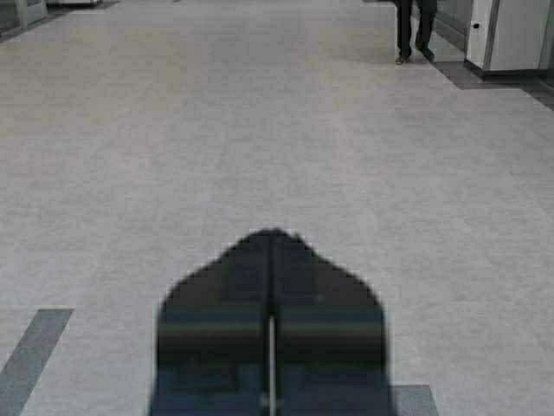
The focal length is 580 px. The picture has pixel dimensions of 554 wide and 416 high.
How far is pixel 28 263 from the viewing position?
2323 mm

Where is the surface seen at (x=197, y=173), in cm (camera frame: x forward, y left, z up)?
(307.3, 42.8, 26.4)

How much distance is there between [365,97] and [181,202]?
2.066 meters

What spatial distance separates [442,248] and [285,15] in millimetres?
6477

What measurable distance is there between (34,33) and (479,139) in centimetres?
605.5

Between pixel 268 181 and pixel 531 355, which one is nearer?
pixel 531 355

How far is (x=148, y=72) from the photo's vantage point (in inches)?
205.26

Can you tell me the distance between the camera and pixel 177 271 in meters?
2.231

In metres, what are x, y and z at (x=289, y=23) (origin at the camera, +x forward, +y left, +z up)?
(7.421, -0.150, 2.575)

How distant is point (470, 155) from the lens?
320.3 cm

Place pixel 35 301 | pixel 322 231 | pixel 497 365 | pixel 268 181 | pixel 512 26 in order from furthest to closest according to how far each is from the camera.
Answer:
pixel 512 26 > pixel 268 181 > pixel 322 231 > pixel 35 301 > pixel 497 365

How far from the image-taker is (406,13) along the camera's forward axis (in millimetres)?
4930

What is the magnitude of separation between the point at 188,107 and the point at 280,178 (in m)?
1.503

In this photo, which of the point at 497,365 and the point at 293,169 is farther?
the point at 293,169

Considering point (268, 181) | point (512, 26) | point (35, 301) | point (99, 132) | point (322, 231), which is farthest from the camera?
point (512, 26)

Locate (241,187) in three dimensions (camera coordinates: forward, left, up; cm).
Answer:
(289.4, 18.6, 17.9)

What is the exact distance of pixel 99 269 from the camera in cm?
227.0

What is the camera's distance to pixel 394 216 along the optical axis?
2.565 metres

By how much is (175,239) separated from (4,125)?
2.197m

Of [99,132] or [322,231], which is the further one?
[99,132]

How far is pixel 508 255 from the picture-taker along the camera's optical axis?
225.2 cm

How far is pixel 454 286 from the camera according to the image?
207.7cm

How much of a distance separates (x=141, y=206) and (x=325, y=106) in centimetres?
186.4
